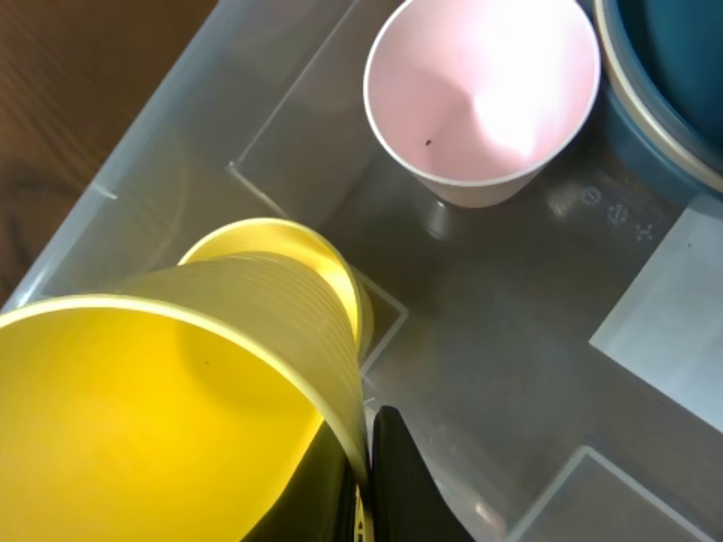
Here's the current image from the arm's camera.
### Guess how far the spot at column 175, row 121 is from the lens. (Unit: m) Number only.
0.289

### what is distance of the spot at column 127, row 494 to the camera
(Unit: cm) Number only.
11.7

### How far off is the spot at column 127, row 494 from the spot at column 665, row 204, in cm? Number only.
24.5

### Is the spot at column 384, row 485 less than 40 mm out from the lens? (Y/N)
N

